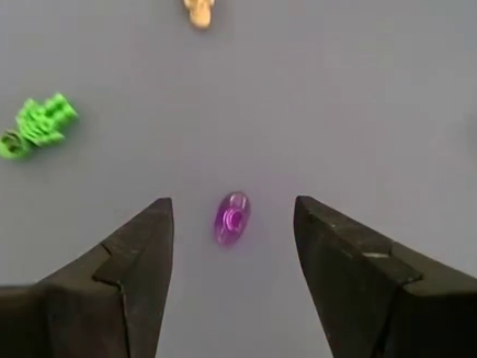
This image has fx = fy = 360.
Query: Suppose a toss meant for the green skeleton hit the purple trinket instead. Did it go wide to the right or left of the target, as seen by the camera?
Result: Right
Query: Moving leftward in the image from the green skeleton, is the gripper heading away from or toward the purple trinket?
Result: Away from
